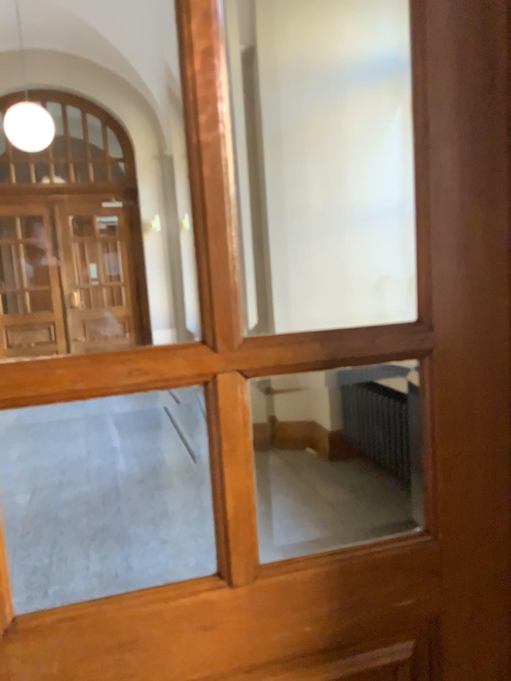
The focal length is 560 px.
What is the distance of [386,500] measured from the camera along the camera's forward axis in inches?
139

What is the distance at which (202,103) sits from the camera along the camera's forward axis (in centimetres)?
79

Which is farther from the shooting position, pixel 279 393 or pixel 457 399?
pixel 279 393

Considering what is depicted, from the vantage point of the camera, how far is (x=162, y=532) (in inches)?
130

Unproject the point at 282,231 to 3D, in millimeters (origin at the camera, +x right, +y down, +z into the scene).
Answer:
(226, -828, 4527)

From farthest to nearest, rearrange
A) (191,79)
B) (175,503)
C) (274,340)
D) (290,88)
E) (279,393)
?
(279,393)
(290,88)
(175,503)
(274,340)
(191,79)

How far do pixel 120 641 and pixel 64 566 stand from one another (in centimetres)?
251

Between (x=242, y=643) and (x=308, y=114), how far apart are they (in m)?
4.15

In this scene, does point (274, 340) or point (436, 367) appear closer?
point (274, 340)

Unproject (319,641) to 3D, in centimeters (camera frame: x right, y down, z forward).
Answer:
(11, 52, 94)

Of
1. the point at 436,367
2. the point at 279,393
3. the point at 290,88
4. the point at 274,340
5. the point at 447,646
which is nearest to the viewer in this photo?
the point at 274,340

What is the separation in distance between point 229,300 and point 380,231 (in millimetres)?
3818

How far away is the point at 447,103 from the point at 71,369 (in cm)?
72

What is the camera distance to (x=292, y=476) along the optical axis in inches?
158

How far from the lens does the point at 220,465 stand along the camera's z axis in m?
0.87

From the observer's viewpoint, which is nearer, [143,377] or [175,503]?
[143,377]

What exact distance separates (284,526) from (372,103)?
124 inches

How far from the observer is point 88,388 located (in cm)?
80

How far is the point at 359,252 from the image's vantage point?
447 cm

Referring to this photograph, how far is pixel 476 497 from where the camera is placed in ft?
3.28

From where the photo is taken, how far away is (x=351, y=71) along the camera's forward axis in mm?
4270

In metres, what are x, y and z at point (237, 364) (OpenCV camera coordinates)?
(-0.03, 0.05, 0.85)

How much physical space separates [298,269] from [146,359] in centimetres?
381
